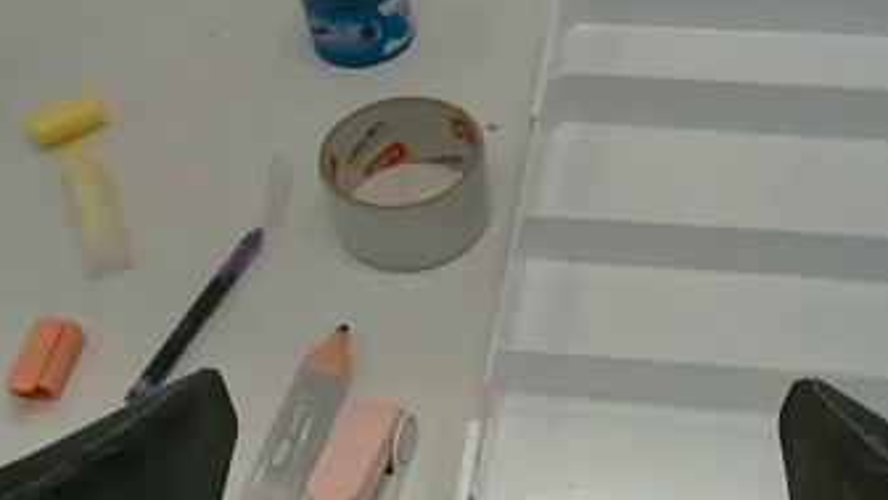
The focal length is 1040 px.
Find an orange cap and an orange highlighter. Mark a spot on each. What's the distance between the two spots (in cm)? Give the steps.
Orange cap: at (51, 350), depth ≈ 48.7 cm
Orange highlighter: at (315, 395), depth ≈ 47.2 cm
Difference across the image ≈ 13.0 cm
Depth difference = 48.7 - 47.2 = 1.5 cm
Total distance = √(difference across the image² + depth difference²) = √(13.0² + 1.5²) = 13.1 cm
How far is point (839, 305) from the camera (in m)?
0.498
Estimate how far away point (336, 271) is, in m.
0.532
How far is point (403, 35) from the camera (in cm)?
63.7
